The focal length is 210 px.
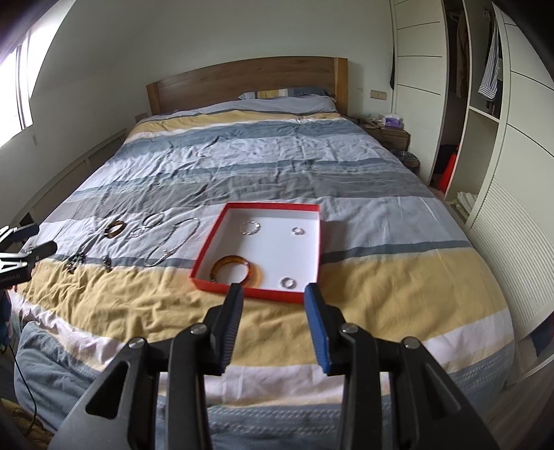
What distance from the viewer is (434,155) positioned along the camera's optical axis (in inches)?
44.13

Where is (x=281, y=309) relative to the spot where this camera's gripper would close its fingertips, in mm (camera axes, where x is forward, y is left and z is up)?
(183, -10, -80)

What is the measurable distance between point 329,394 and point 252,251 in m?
0.285

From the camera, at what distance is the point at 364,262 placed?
351mm

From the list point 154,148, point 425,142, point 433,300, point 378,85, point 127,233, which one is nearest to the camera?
point 433,300

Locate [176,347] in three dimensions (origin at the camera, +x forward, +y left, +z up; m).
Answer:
(0.064, 0.036, -0.042)

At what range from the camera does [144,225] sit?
0.499 metres

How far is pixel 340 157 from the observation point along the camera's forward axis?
28.81 inches

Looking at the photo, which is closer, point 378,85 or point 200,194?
point 200,194

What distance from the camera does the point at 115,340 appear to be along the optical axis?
258 mm

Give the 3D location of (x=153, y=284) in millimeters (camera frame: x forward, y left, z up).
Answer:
(357, 232, -99)

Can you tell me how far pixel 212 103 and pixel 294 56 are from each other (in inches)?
32.62

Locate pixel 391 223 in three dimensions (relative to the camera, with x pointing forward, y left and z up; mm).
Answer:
(425, -262, 22)

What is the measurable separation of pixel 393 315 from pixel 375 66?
2.082 metres

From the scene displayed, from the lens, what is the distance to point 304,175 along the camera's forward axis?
62.3 cm

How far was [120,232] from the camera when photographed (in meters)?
0.475

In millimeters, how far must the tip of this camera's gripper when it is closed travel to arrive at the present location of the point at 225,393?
202

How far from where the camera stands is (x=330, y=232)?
16.59 inches

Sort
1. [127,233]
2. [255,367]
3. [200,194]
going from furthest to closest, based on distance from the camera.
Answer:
[200,194] > [127,233] > [255,367]

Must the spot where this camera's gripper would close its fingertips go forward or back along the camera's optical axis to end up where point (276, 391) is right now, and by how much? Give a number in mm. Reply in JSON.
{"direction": "forward", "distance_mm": 88}

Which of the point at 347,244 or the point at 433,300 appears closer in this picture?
the point at 433,300

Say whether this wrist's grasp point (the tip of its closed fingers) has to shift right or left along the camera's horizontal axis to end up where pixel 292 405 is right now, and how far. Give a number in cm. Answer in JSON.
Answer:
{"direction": "right", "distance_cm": 2.1}

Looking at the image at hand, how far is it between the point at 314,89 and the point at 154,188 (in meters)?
1.512

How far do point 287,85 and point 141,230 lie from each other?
5.475ft

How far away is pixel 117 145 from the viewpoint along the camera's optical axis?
5.530ft

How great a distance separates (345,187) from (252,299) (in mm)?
403

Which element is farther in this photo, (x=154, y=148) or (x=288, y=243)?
(x=154, y=148)
